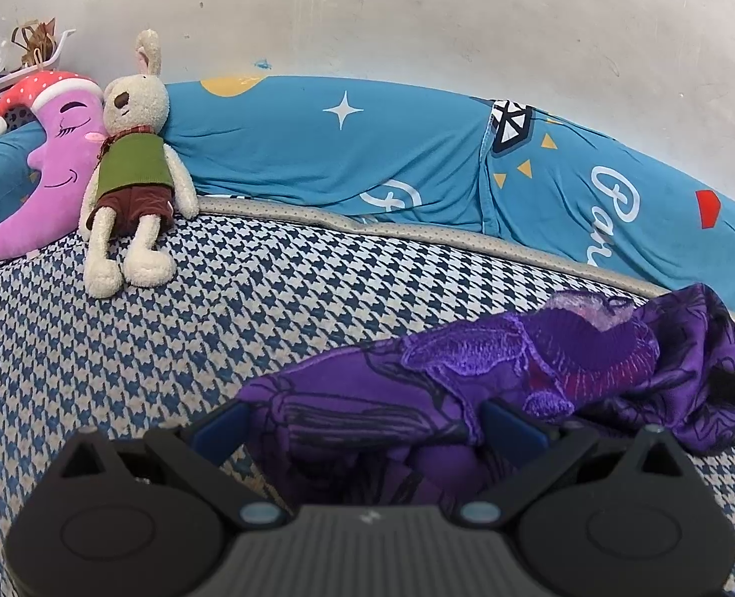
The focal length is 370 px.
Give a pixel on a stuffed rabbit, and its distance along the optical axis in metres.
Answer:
(132, 171), 0.380 metres

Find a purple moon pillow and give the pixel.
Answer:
(47, 171)

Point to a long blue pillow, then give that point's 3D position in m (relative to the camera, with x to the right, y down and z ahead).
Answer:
[362,146], at (-0.006, -0.191, 0.443)

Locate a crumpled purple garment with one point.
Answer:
[487, 371]

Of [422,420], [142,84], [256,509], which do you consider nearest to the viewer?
[256,509]

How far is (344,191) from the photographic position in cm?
46.5

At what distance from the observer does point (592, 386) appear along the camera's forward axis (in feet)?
0.496

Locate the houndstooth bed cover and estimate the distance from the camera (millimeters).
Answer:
(162,346), 294 millimeters

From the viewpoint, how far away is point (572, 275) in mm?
422

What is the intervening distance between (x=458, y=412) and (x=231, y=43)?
2.098 ft

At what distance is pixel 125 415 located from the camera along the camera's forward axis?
0.235 metres

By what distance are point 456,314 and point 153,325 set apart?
28.9 cm

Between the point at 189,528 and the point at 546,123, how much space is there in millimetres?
507

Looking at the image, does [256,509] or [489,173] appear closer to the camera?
[256,509]

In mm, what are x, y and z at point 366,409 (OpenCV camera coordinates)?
(0, 41, 134)

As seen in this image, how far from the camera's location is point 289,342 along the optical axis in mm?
309

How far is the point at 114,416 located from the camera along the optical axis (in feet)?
0.759

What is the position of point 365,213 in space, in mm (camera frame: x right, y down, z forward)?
(-2, -108, 470)

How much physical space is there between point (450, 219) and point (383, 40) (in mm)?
289

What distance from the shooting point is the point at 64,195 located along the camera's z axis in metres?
0.376

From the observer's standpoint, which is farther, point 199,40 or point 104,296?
point 199,40

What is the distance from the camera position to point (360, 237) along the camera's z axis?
17.43 inches
